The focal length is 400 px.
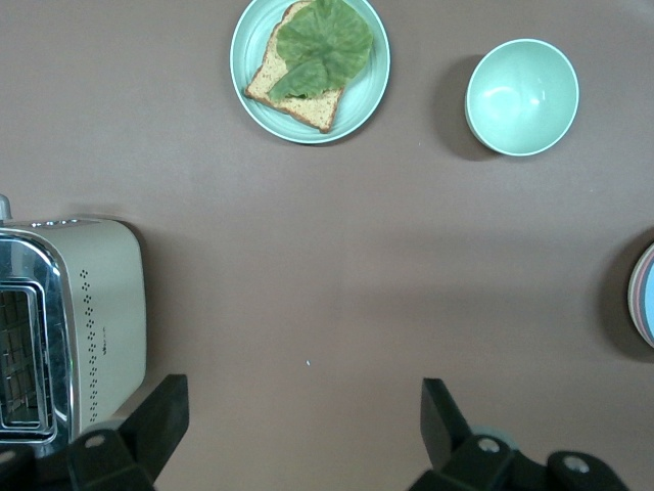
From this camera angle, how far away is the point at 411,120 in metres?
0.520

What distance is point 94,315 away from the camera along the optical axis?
0.417m

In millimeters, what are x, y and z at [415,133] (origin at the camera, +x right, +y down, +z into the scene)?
(112, -154, 522)

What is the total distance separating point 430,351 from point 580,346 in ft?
0.714

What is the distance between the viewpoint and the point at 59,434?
1.300ft

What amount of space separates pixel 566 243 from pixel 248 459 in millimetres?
552

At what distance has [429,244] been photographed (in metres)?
0.542

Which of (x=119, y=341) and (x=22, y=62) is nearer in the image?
(x=119, y=341)

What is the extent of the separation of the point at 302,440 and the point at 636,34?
71.0cm

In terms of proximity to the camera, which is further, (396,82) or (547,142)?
(396,82)

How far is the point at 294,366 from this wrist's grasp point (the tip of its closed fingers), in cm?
41.5

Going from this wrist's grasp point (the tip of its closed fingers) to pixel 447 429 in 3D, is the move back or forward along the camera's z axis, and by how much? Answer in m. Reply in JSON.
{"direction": "back", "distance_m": 0.048}

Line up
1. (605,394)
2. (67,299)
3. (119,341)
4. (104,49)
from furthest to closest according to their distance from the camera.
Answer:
(605,394), (104,49), (119,341), (67,299)

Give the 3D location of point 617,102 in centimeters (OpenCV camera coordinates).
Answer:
(38.0, -19.4, 51.9)

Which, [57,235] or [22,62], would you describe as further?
[22,62]

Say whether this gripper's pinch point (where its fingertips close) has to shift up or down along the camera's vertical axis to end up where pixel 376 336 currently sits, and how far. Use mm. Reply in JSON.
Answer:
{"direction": "down", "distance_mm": 59}

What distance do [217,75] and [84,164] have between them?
0.213m

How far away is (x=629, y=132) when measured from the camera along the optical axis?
524mm

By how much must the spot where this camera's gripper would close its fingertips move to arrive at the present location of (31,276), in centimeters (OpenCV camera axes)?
(-26.9, -3.7, 20.3)

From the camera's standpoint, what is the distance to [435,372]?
568 mm

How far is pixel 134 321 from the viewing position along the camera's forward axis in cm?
50.2

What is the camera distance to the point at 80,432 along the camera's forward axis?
404 millimetres

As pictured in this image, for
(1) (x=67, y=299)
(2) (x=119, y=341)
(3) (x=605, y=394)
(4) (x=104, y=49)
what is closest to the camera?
(1) (x=67, y=299)

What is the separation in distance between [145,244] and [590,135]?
2.024 feet

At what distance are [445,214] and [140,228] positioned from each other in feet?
1.358

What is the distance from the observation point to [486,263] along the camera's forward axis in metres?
0.547

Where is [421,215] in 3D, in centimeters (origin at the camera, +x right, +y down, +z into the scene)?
(12.4, -4.7, 53.7)
